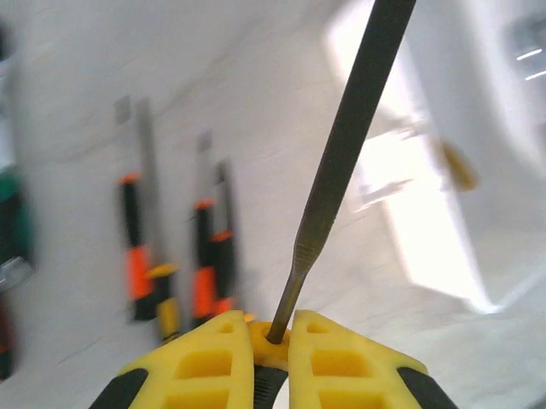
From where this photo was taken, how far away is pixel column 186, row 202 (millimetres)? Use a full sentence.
Measured from the camera, pixel column 186, row 202 is 236 millimetres away.
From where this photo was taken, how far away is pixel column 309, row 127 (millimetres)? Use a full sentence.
Measured from the camera, pixel column 309, row 127 is 273 millimetres away.
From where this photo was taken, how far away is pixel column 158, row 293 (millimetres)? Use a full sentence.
Measured from the camera, pixel column 158, row 293 is 219 millimetres away.
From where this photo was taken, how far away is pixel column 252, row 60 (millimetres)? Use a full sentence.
Measured from the camera, pixel column 252, row 60 is 255 millimetres away.
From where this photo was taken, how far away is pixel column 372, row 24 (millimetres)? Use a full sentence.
Measured from the camera, pixel column 372, row 24 is 63 millimetres away.
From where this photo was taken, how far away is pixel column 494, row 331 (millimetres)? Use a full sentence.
Measured from the camera, pixel column 494, row 331 is 359 millimetres away.
